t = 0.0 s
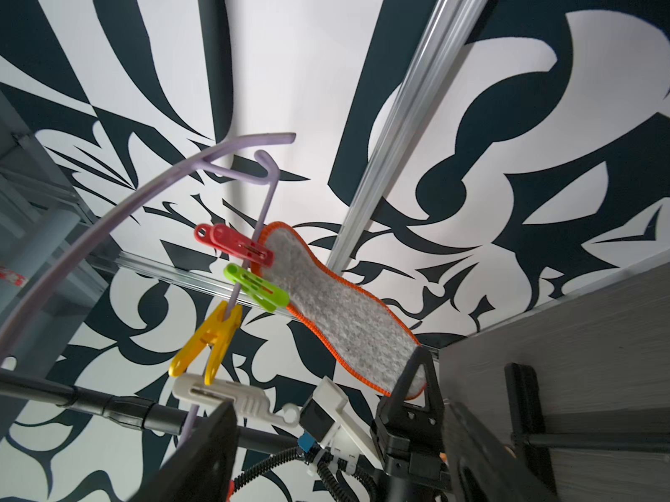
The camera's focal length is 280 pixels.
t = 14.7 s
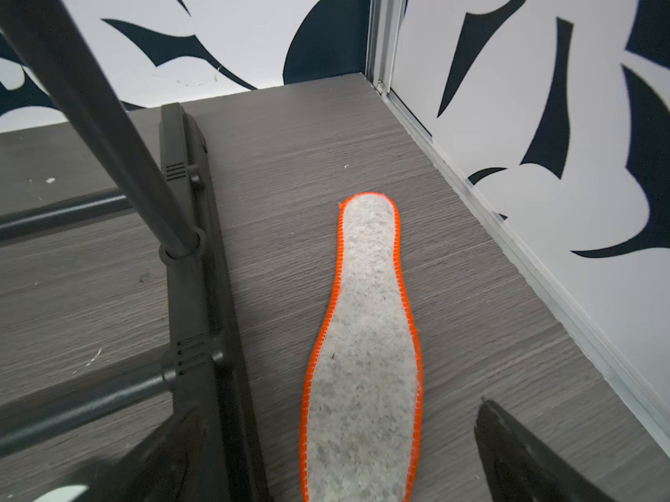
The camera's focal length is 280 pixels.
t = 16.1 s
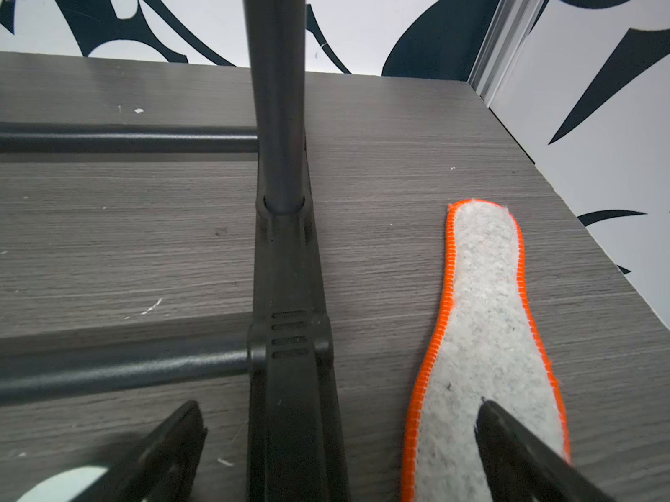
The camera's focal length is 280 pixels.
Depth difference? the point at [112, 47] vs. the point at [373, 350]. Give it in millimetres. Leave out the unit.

194

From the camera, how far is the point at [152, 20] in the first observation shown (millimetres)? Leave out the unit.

295

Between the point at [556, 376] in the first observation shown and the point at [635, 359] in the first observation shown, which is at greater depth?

point at [556, 376] in the first observation shown

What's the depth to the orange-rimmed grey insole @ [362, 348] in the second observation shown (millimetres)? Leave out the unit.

191

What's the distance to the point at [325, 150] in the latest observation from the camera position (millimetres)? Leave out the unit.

264

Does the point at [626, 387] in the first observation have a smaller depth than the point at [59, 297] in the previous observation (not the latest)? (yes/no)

No.

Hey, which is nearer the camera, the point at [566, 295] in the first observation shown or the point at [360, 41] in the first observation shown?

point at [360, 41] in the first observation shown

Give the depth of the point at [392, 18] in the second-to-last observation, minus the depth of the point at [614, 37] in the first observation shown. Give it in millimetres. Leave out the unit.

174

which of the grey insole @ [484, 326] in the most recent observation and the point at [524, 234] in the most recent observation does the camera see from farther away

point at [524, 234] in the most recent observation

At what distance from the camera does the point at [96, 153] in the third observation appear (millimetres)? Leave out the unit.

227

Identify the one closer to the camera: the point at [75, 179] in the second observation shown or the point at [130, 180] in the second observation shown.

point at [130, 180] in the second observation shown

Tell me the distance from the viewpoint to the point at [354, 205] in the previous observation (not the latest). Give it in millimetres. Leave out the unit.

263

